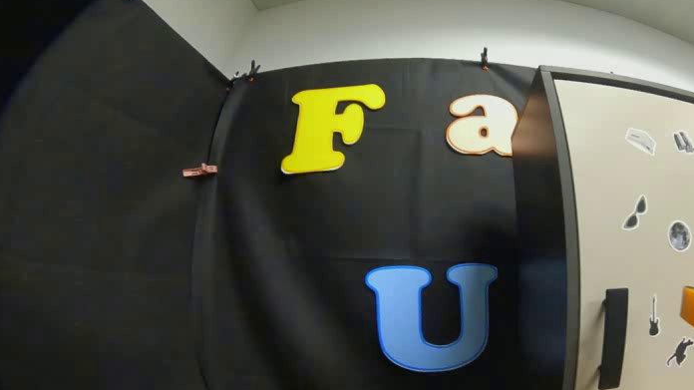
Q1. Guess how far the handle at x=613, y=337 is from the lens.
A1. about 9 in

Q2. Estimate how far the handle at x=613, y=337 lies from the spot at x=464, y=187 in the physical scene.
A2. about 23 in

Q3. What's the distance from my viewpoint to the spot at x=464, y=187?
A3. about 30 in

Q4. Distance, the spot at x=193, y=178 to the spot at x=577, y=307?
A4. about 35 in

Q5. Say the depth of the spot at x=193, y=178.
A5. about 32 in

Q6. Could you tell me how far apart the spot at x=460, y=135 and the spot at x=368, y=73 really are?
A6. about 15 in

Q7. Find the distance between the spot at x=577, y=307 and the camera.
A7. about 11 in

